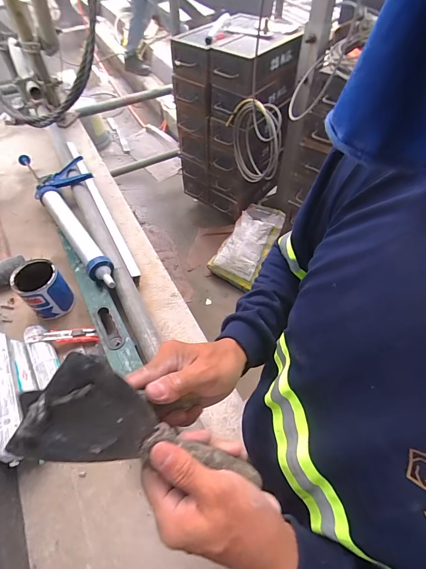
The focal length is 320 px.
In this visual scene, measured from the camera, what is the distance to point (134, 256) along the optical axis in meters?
0.913

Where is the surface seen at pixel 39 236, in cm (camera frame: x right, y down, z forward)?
(-53.1, -14.6, 96.7)

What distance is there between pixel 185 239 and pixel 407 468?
6.216 ft

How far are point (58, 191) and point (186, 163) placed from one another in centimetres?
99.1

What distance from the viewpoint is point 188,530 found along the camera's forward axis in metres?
0.225

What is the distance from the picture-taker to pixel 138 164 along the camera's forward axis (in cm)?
202.9

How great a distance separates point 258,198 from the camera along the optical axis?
1.967 m

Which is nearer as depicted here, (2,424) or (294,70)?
(2,424)

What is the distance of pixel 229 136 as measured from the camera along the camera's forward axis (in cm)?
150.8

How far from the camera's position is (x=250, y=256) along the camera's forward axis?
164.4 centimetres

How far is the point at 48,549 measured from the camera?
0.545m

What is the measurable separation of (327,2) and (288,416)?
154.5cm

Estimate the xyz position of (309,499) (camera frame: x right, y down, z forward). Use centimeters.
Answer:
(8.7, 19.4, 29.0)

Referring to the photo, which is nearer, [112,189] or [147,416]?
[147,416]

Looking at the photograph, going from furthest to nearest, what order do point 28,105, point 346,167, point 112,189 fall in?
point 28,105
point 112,189
point 346,167

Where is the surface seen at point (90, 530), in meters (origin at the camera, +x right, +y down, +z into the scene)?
(-0.216, 0.434, 0.564)

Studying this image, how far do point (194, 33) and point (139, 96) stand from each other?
47.2 centimetres

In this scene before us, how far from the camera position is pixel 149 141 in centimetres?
267.6

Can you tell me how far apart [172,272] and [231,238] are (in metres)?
0.409

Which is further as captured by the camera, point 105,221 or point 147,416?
point 105,221

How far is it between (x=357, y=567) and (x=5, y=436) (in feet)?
1.927

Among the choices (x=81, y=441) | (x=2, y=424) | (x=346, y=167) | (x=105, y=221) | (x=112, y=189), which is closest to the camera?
(x=81, y=441)

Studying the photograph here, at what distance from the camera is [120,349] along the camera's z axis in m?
0.680
